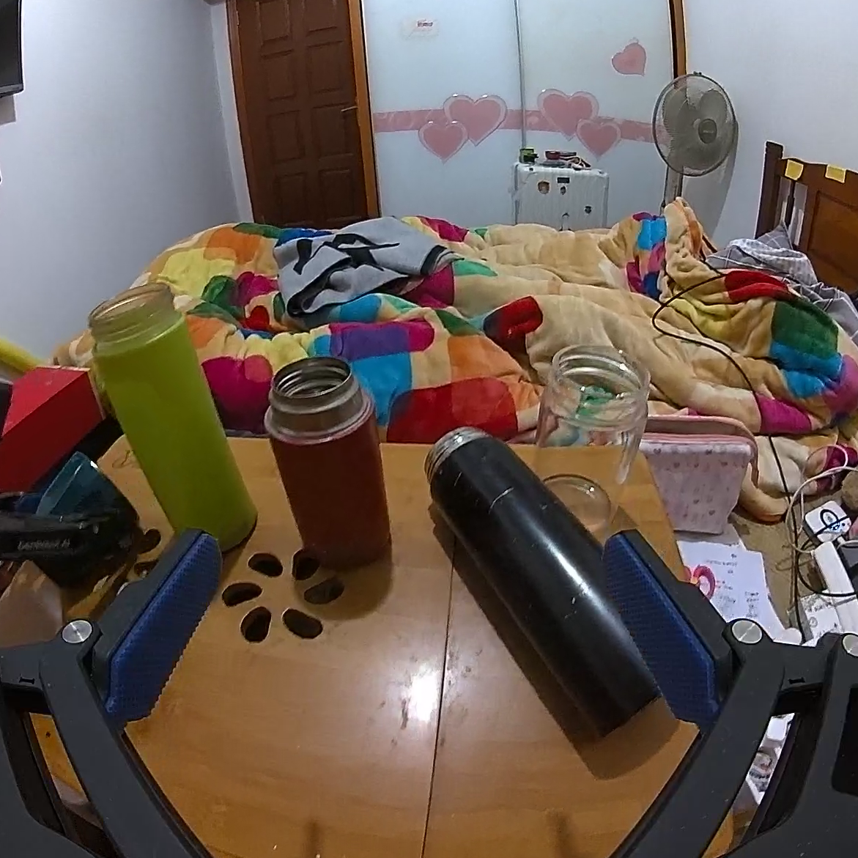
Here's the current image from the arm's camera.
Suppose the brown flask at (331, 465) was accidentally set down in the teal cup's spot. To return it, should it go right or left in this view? right
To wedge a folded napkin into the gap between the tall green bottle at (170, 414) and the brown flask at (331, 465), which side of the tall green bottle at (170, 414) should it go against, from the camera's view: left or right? right
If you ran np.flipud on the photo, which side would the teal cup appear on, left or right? left
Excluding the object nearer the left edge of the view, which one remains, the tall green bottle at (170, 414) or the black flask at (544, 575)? the black flask
